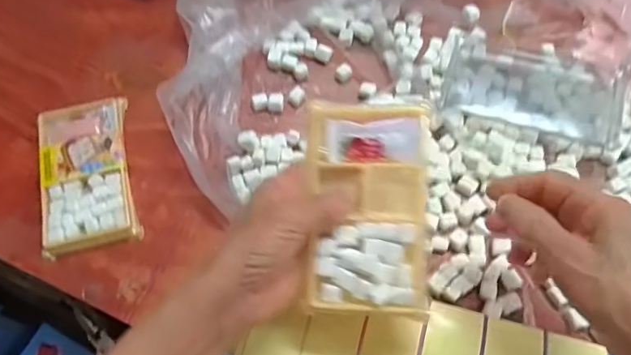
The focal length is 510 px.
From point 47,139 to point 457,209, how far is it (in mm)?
348

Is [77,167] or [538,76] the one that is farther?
[538,76]

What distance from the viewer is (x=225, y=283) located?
0.284 meters

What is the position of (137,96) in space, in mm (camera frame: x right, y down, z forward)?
(-164, -75, 468)

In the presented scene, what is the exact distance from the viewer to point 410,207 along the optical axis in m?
0.322

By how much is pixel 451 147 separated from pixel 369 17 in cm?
15.3

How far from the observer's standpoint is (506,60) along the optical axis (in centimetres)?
46.8

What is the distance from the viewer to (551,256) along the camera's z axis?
10.60 inches

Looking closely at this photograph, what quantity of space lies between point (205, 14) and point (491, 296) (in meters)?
0.338

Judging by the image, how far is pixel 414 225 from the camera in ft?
1.055

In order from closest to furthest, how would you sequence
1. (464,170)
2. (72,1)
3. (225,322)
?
(225,322)
(464,170)
(72,1)

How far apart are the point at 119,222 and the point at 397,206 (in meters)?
0.222

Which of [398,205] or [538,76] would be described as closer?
[398,205]

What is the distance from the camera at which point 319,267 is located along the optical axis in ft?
1.077

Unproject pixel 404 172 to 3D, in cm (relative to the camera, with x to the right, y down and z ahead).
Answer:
(5.5, -0.3, 32.2)

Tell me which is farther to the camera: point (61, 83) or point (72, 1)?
point (72, 1)

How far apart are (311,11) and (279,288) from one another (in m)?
0.292

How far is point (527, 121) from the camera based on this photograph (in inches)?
17.22

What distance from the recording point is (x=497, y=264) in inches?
15.22

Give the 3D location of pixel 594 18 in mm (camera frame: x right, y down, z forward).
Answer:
(260, -148, 487)

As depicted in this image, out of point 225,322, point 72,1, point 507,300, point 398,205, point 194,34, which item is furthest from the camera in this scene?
point 72,1

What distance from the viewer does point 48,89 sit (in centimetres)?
46.6

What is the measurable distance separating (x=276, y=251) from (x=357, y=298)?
68 millimetres
